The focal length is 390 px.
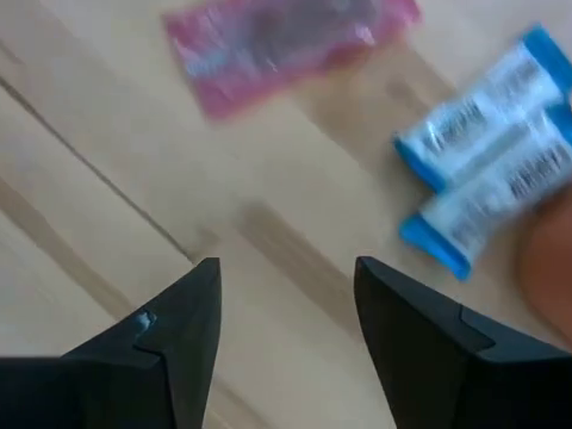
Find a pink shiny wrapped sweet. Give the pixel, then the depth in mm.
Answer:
(286, 44), 188 mm

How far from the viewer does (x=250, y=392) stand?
180 mm

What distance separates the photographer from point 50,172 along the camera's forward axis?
0.180 m

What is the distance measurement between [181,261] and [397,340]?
0.123 meters

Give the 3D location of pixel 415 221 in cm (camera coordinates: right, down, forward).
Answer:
(5.8, 0.3, 18.0)

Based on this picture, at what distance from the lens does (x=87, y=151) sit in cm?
18.2

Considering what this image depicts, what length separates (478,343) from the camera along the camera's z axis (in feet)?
0.208

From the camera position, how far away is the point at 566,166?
7.00 inches

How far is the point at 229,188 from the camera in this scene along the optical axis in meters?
0.184

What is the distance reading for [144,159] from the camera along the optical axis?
18.3 centimetres

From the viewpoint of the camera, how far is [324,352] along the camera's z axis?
0.601ft

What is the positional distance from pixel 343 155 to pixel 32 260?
158 mm

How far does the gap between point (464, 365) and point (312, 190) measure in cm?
13.0

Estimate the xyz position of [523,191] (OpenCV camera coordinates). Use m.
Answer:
(0.105, -0.010, 0.177)

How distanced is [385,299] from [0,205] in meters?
0.186
